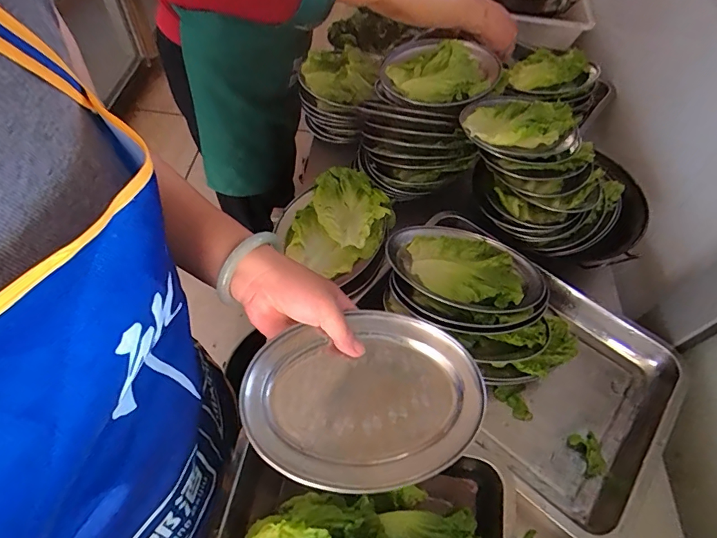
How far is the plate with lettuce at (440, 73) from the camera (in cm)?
70.2
